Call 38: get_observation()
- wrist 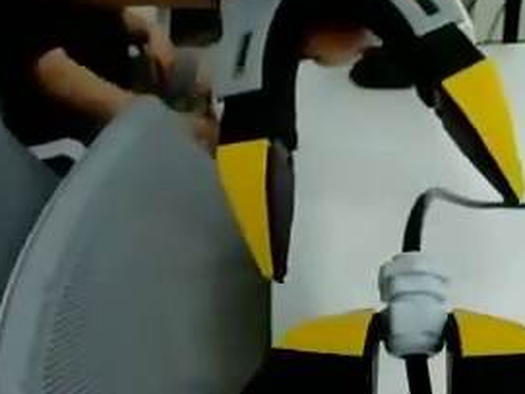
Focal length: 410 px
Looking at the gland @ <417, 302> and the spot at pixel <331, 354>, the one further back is the gland @ <417, 302>.
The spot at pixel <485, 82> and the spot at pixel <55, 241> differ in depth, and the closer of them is the spot at pixel <485, 82>.
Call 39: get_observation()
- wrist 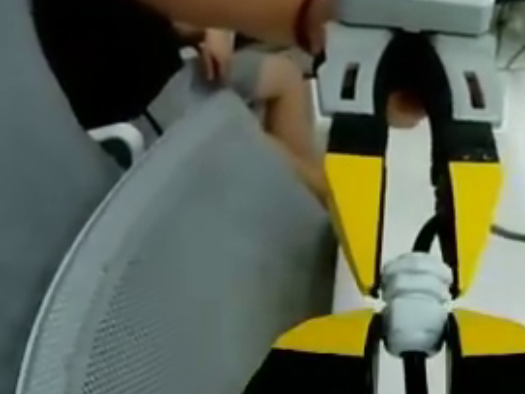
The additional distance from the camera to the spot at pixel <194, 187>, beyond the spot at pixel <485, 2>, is 0.16m.
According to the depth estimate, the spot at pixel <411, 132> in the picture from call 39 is 0.49m from the camera.
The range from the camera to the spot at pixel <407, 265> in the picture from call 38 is 0.12m.
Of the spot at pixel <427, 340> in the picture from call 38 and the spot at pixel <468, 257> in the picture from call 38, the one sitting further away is the spot at pixel <468, 257> in the picture from call 38.
